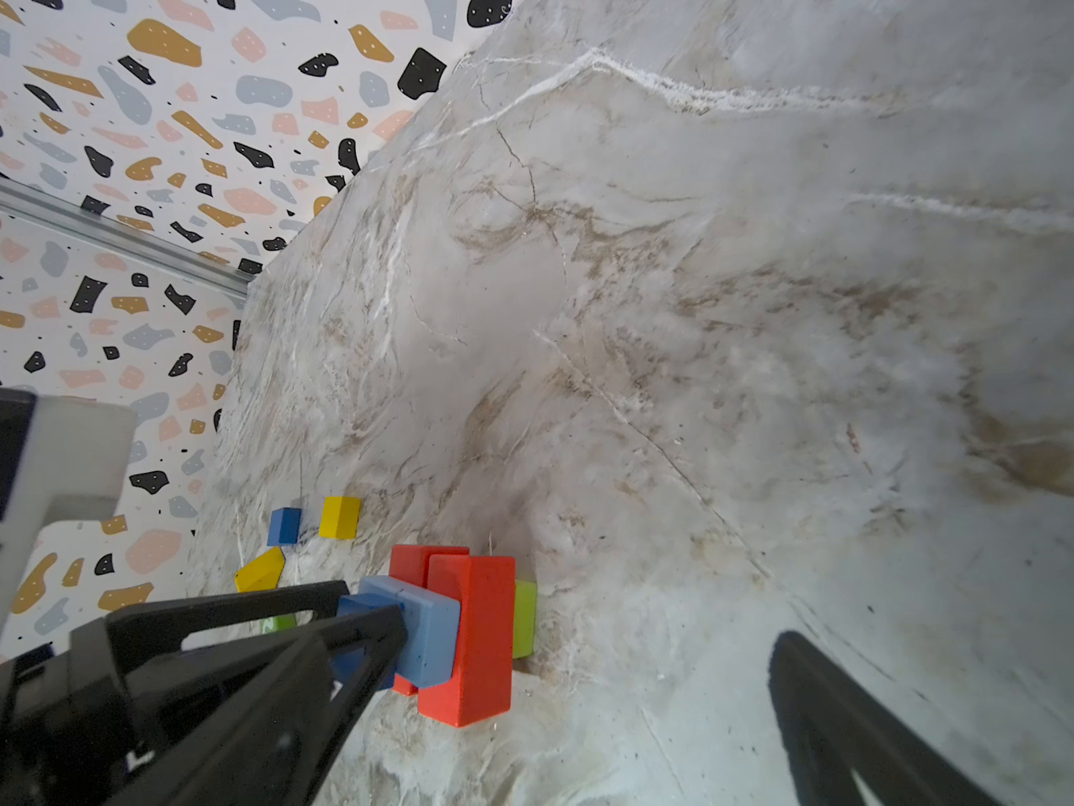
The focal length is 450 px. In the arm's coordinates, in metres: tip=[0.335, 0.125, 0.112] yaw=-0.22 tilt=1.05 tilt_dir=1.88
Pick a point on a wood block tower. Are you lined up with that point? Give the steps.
Wood block tower: pixel (467, 629)
Going straight down, the gripper lands at: (725, 628)
Gap right in the image ≈ -0.091 m
Gap up in the image ≈ -0.002 m
Image right, in the arm's axes = (cos(yaw), sin(yaw)) = (cos(-0.22), sin(-0.22)) = (0.976, -0.218)
Image up, in the arm's axes = (-sin(yaw), cos(yaw)) = (0.218, 0.976)
Move = gap right × image right + gap up × image up = -0.091 × (0.976, -0.218) + (-0.002) × (0.218, 0.976) = (-0.089, 0.018) m
New position = tip + move = (0.335, 0.125) + (-0.089, 0.018) = (0.246, 0.143) m
Length of the move = √((-0.089)² + 0.018²) = 0.091 m
Lined up (within 0.02 m)? 0.091 ≥ 0.02, so no
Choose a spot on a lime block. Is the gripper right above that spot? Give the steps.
Lime block: pixel (524, 618)
Going straight down, the gripper lands at: (725, 628)
Gap right in the image ≈ -0.092 m
Gap up in the image ≈ 0.001 m
Image right, in the arm's axes = (cos(yaw), sin(yaw)) = (cos(-0.22), sin(-0.22)) = (0.976, -0.218)
Image up, in the arm's axes = (-sin(yaw), cos(yaw)) = (0.218, 0.976)
Move = gap right × image right + gap up × image up = -0.092 × (0.976, -0.218) + 0.001 × (0.218, 0.976) = (-0.090, 0.021) m
New position = tip + move = (0.335, 0.125) + (-0.090, 0.021) = (0.245, 0.146) m
Length of the move = √((-0.090)² + 0.021²) = 0.092 m
Lined up (within 0.02 m)? 0.092 ≥ 0.02, so no
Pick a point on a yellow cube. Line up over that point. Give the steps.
Yellow cube: pixel (339, 518)
Going straight down, the gripper lands at: (725, 628)
Gap right in the image ≈ -0.278 m
Gap up in the image ≈ 0.061 m
Image right, in the arm's axes = (cos(yaw), sin(yaw)) = (cos(-0.22), sin(-0.22)) = (0.976, -0.218)
Image up, in the arm's axes = (-sin(yaw), cos(yaw)) = (0.218, 0.976)
Move = gap right × image right + gap up × image up = -0.278 × (0.976, -0.218) + 0.061 × (0.218, 0.976) = (-0.258, 0.120) m
New position = tip + move = (0.335, 0.125) + (-0.258, 0.120) = (0.077, 0.245) m
Length of the move = √((-0.258)² + 0.120²) = 0.285 m
Lined up already (within 0.02 m)? 0.285 ≥ 0.02, so no
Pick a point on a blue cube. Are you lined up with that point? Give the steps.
Blue cube: pixel (284, 526)
Going straight down, the gripper lands at: (725, 628)
Gap right in the image ≈ -0.389 m
Gap up in the image ≈ 0.065 m
Image right, in the arm's axes = (cos(yaw), sin(yaw)) = (cos(-0.22), sin(-0.22)) = (0.976, -0.218)
Image up, in the arm's axes = (-sin(yaw), cos(yaw)) = (0.218, 0.976)
Move = gap right × image right + gap up × image up = -0.389 × (0.976, -0.218) + 0.065 × (0.218, 0.976) = (-0.365, 0.148) m
New position = tip + move = (0.335, 0.125) + (-0.365, 0.148) = (-0.030, 0.273) m
Length of the move = √((-0.365)² + 0.148²) = 0.394 m
Lined up (within 0.02 m)? 0.394 ≥ 0.02, so no
